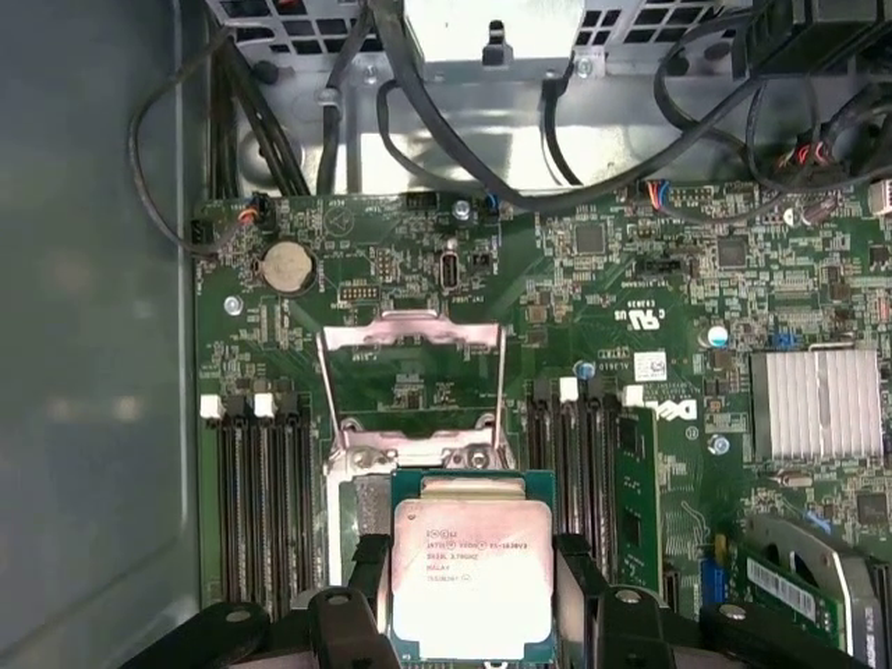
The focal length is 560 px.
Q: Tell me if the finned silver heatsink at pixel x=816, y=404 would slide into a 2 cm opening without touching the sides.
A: Nope
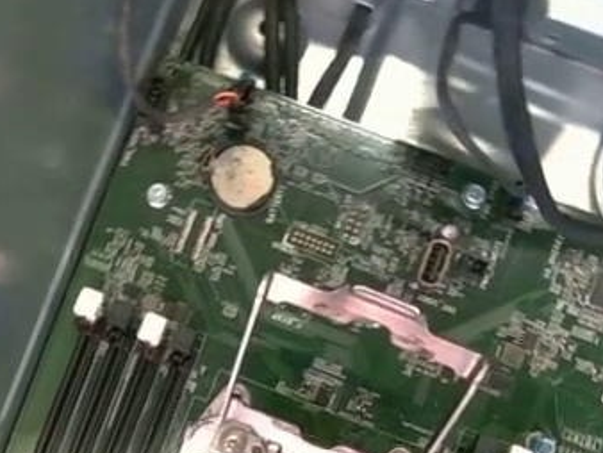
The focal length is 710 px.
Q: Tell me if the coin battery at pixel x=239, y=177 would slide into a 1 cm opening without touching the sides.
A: Nope
